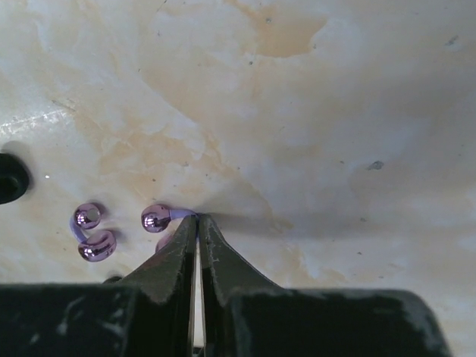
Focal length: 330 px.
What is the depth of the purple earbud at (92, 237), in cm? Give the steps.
True span ≈ 2.8 cm
Edges: (76, 209), (104, 258)
Apparent span = √((104 - 76)² + (258 - 209)²) = 56 px
Distance from the camera = focal length · true span / apparent span = 330 · 2.8 / 56 = 16.5 cm
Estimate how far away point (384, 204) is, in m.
0.127
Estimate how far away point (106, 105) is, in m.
0.128
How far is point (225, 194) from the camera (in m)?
0.140
